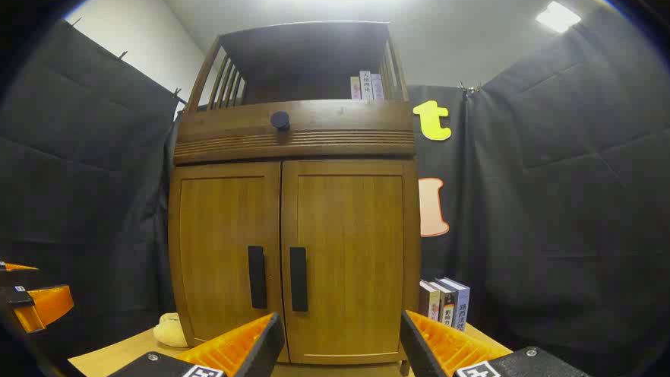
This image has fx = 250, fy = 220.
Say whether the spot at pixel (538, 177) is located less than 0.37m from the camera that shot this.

no

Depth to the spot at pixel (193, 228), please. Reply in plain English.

0.482m, roughly.

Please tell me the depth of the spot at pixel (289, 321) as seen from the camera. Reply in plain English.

It's roughly 0.443m from the lens.

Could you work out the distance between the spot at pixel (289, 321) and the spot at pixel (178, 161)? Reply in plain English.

Around 0.500m.

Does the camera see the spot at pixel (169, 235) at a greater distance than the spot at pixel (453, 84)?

no

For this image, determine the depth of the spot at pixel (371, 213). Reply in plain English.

Around 0.471m.

